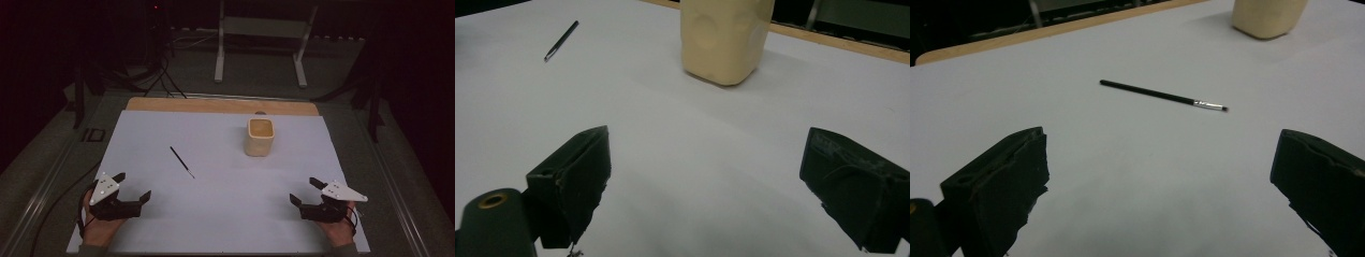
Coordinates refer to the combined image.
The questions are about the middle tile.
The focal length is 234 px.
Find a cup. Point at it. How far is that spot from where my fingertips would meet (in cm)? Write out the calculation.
Where the fingertips would meet: at (700, 141), depth ~ 11.2 cm
Cup: at (726, 36), depth ~ 22.7 cm
Forward = object depth - fingertip depth = 22.7 - 11.2 = 11.5 cm
Right of the fingertips ~ 3.5 cm
Down from the fingertips ~ -9.6 cm
Total distance = sqrt(forward**2 + right**2 + down**2) = sqrt(11.5**2 + 3.5**2 + (-9.6)**2) = 15.4 cm
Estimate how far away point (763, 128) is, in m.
0.224
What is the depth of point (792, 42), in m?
0.364
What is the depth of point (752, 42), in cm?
24.2
